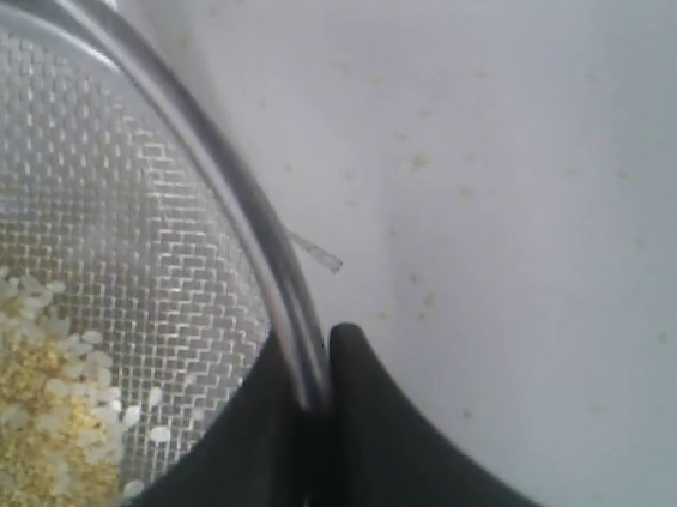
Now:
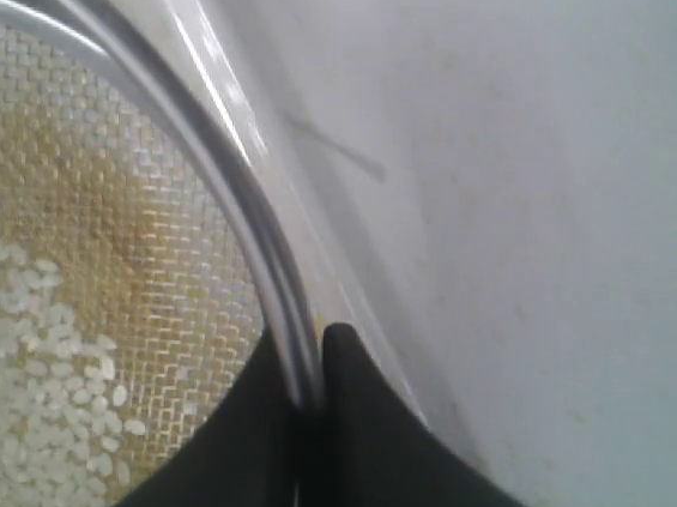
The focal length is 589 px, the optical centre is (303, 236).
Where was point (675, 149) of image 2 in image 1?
[644, 263]
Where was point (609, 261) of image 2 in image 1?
[559, 373]
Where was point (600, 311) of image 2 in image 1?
[542, 423]
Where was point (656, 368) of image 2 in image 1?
[588, 487]
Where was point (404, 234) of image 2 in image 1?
[349, 316]
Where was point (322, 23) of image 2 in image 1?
[284, 63]
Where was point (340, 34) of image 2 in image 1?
[303, 79]
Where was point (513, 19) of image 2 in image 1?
[497, 95]
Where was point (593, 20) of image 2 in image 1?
[583, 110]
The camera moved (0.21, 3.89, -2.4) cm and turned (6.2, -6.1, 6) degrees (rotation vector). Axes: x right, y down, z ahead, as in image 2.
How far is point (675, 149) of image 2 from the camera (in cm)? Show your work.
Same point in image 1: (644, 263)
Lens distortion: small
With the camera's turn undone = (644, 263) rotated by (-6.2, 6.1, -6) degrees = (741, 289)
Parallax in y = 289 - 149 = 140 px
Pixels from centre = 289 - 236 = 53 px
Depth = (focal length × move down - pixels from centre × move ahead) / parallax = (589 × 3.89 - 53 × (-2.4)) / 140 = (2291.21 - (-127.2)) / 140 = 2418.41 / 140 = 17.3 cm
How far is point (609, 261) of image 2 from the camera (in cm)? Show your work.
Same point in image 1: (559, 373)
Lens distortion: small
With the camera's turn undone = (559, 373) rotated by (-6.2, 6.1, -6) degrees = (665, 418)
Parallax in y = 418 - 261 = 157 px
Pixels from centre = 418 - 236 = 182 px
Depth = (focal length × move down - pixels from centre × move ahead) / parallax = (589 × 3.89 - 182 × (-2.4)) / 157 = (2291.21 - (-436.8)) / 157 = 2728.01 / 157 = 17.4 cm
